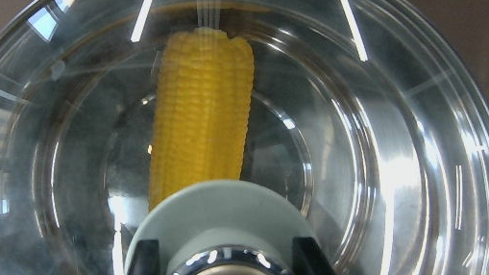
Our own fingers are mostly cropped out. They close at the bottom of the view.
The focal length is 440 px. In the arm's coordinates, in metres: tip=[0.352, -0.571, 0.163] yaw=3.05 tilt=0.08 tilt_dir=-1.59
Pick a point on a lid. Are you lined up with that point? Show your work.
Lid: at (372, 131)
Where the gripper would land: (225, 262)
Offset right in the picture ≈ 0.087 m
Offset up in the picture ≈ 0.037 m
Picture right, in the arm's axes = (cos(yaw), sin(yaw)) = (cos(3.05), sin(3.05)) = (-0.996, 0.091)
Picture up, in the arm's axes = (-sin(yaw), cos(yaw)) = (-0.091, -0.996)
Move = offset right · picture right + offset up · picture up = 0.087 · (-0.996, 0.091) + 0.037 · (-0.091, -0.996) = (-0.090, -0.029) m
New position = tip + move = (0.352, -0.571) + (-0.090, -0.029) = (0.262, -0.600) m
Distance to move = √((-0.090)² + (-0.029)²) = 0.095 m
Lined up (within 0.02 m)? 0.095 ≥ 0.02, so no
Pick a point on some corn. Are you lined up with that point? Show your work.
Corn: at (205, 81)
Where the gripper would land: (225, 262)
Offset right in the picture ≈ -0.005 m
Offset up in the picture ≈ 0.066 m
Picture right, in the arm's axes = (cos(yaw), sin(yaw)) = (cos(3.05), sin(3.05)) = (-0.996, 0.091)
Picture up, in the arm's axes = (-sin(yaw), cos(yaw)) = (-0.091, -0.996)
Move = offset right · picture right + offset up · picture up = -0.005 · (-0.996, 0.091) + 0.066 · (-0.091, -0.996) = (-0.001, -0.066) m
New position = tip + move = (0.352, -0.571) + (-0.001, -0.066) = (0.351, -0.637) m
Distance to move = √((-0.001)² + (-0.066)²) = 0.066 m
Lined up (within 0.02 m)? 0.066 ≥ 0.02, so no
